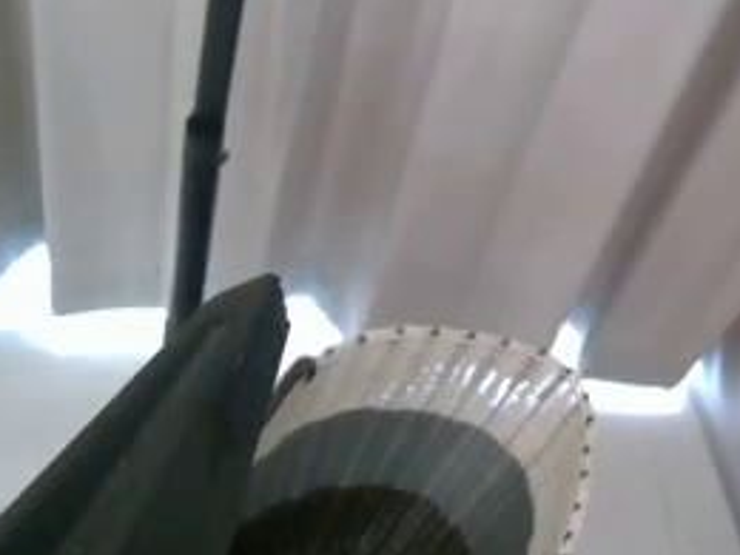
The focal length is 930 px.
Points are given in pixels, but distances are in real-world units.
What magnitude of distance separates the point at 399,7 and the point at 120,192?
0.392 metres

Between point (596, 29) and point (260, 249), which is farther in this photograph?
point (260, 249)

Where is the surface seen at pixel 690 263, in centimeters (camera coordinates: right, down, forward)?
(44.0, -2.2, 122.1)

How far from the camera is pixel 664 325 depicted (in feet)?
4.306

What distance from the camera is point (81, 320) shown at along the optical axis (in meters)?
1.280

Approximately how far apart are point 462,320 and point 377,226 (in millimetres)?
188

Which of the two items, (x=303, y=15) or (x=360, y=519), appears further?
(x=360, y=519)

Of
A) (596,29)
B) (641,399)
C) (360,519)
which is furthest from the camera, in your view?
(641,399)

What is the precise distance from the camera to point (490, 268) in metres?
1.183

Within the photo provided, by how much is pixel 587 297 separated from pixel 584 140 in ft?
0.960

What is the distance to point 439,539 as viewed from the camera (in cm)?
113.7

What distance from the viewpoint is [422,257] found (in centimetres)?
116.1

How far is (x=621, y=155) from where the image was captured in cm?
105.7

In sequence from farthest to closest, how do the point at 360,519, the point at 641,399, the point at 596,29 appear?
the point at 641,399
the point at 360,519
the point at 596,29

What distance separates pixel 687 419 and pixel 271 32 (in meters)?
0.920

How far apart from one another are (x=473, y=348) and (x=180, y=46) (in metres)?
0.417

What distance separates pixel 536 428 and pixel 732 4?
0.514 metres

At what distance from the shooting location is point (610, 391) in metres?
1.437

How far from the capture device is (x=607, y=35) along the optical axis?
0.942 m

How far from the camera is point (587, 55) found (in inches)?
37.78

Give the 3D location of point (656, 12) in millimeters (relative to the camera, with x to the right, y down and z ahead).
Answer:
(294, -276, 926)

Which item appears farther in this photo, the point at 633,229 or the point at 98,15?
the point at 633,229

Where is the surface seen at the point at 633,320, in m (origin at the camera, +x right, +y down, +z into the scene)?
(0.381, 0.060, 1.299)
